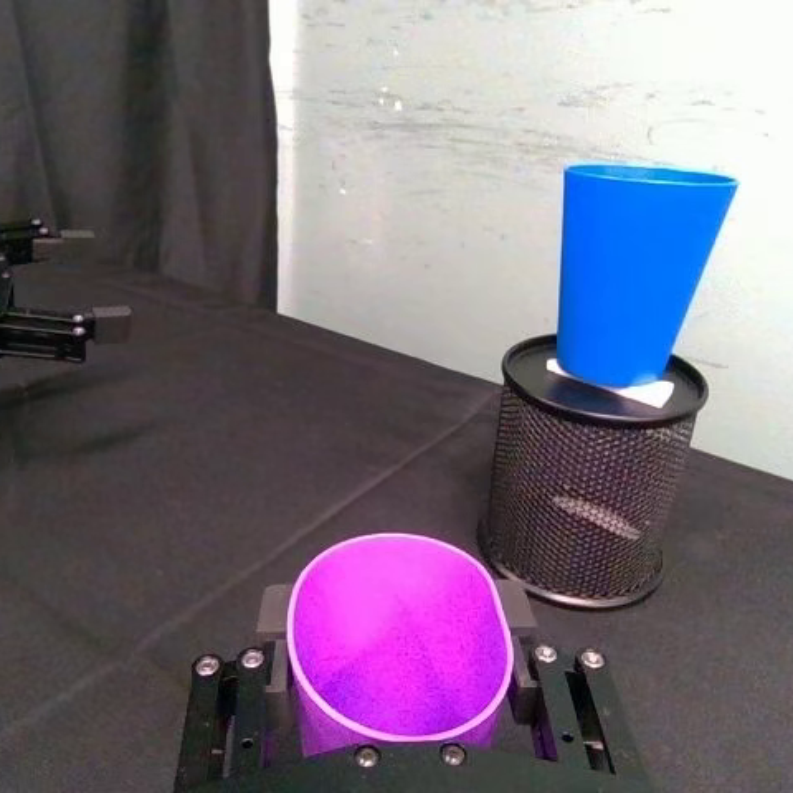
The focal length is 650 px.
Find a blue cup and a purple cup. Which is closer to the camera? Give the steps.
Blue cup: at (640, 227), depth ≈ 23.1 cm
Purple cup: at (398, 635), depth ≈ 16.8 cm
Compare the depths: 16.8 < 23.1
Closer: purple cup
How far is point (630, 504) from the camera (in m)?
0.26
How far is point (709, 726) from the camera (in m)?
0.23
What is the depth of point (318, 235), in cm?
95.5
